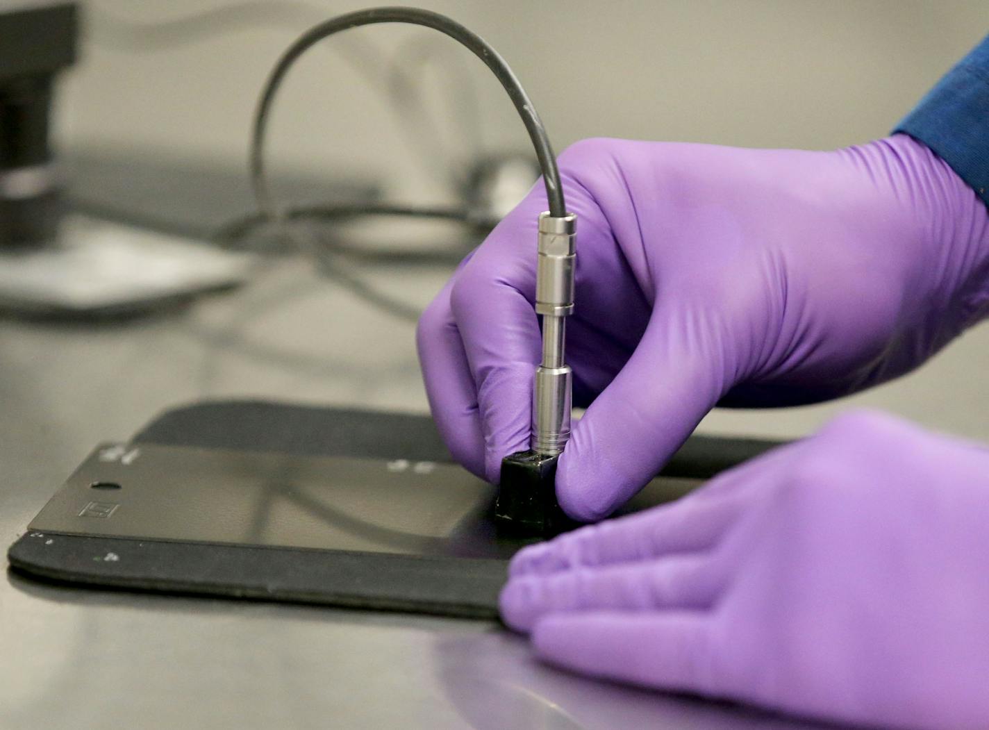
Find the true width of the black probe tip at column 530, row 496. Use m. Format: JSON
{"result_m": 0.016}
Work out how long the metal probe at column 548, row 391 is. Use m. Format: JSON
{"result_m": 0.081}
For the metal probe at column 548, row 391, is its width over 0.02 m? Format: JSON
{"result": false}
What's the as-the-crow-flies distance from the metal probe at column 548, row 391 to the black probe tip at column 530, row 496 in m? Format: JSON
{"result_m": 0.028}
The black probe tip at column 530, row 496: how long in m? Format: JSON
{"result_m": 0.022}
